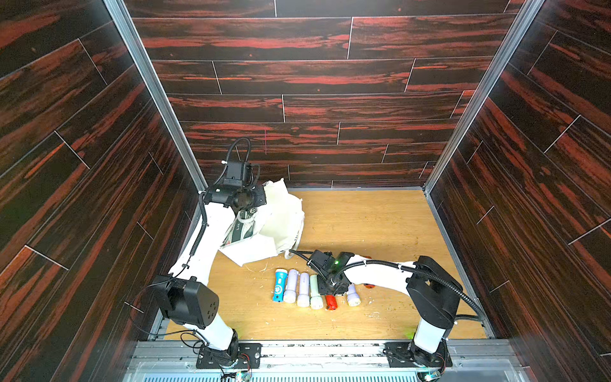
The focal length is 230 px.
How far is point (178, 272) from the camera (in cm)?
43.9
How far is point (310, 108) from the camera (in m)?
0.89
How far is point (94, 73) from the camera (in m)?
0.61
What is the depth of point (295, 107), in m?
0.89
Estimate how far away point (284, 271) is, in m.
0.90
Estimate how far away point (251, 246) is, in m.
0.78
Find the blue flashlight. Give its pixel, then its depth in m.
(280, 277), 0.884 m
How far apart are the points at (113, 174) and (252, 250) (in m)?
0.46
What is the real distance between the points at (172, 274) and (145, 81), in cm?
74.5
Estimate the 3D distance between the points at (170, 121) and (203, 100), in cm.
17.2
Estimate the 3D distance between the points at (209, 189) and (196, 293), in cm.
24.3
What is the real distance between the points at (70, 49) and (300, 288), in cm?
92.0
